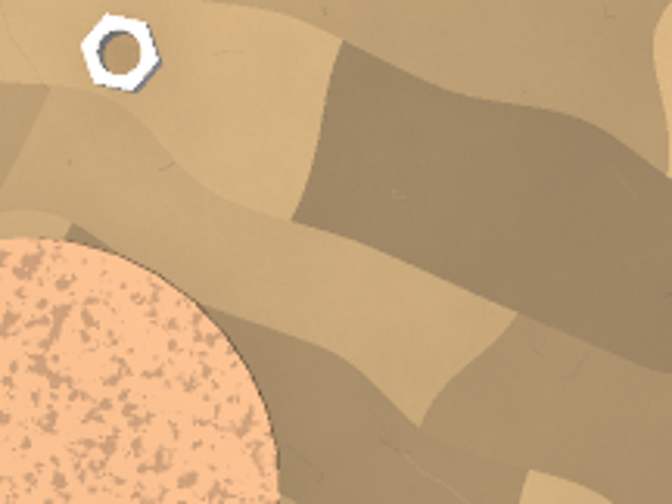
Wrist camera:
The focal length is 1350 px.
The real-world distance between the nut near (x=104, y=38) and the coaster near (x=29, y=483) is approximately 87 mm.
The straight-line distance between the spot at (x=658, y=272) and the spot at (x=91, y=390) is 113 mm.
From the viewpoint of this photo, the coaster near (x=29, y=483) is 262 mm away.
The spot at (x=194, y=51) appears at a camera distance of 264 mm.
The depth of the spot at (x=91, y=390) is 262 mm.
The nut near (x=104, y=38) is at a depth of 260 mm.
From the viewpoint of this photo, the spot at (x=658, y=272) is 264 mm away.
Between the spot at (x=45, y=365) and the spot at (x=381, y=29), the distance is 92 mm.
